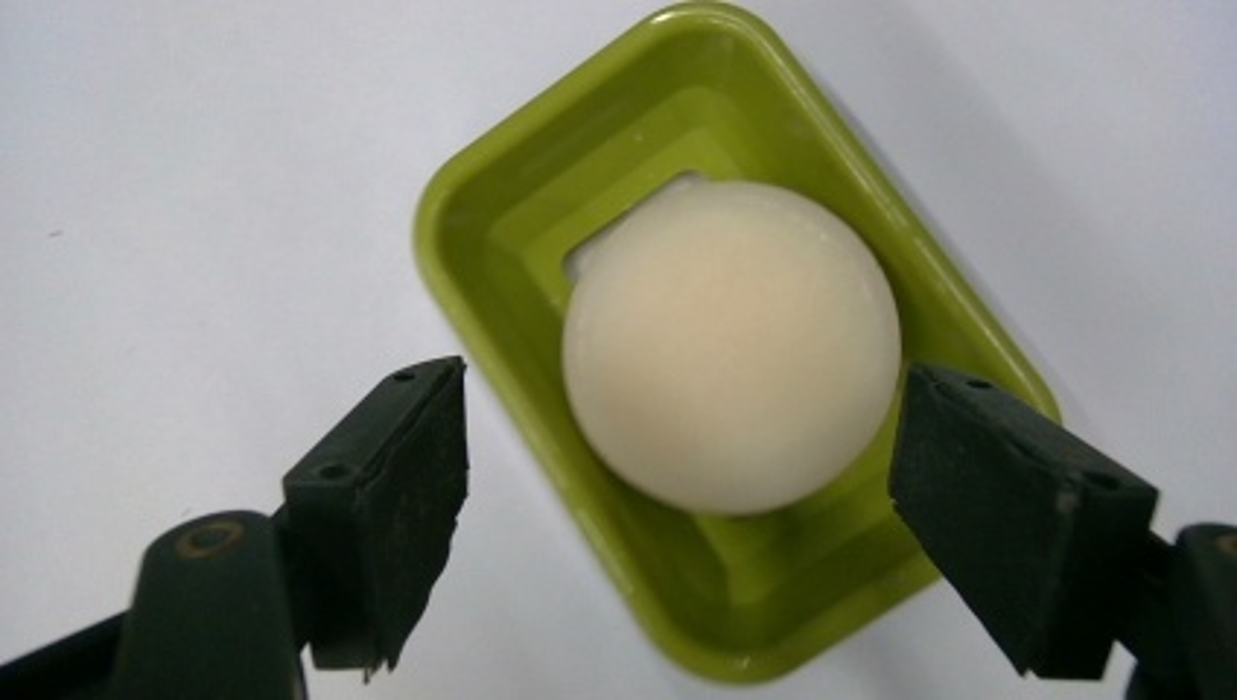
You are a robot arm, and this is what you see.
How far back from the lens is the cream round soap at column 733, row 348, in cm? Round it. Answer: 12cm
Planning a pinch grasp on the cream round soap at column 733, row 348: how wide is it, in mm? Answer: 65mm
